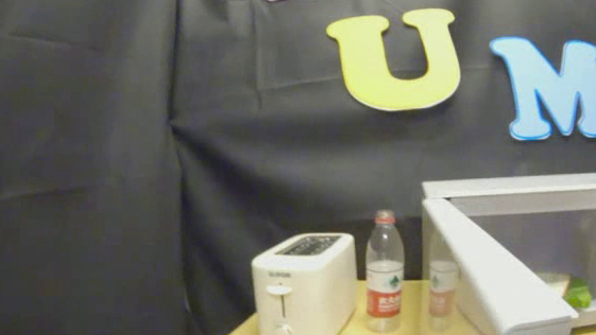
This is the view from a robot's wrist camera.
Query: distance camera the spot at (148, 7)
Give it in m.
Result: 0.921 metres from the camera.
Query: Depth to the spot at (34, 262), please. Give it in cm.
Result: That's 52.1 centimetres.
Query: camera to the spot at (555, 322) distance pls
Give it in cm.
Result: Roughly 8.2 centimetres from the viewpoint.
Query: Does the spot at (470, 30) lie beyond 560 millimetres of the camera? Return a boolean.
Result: true
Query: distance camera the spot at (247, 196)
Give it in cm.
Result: Somewhere near 90.1 centimetres.
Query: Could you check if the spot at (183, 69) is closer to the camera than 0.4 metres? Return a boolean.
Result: false
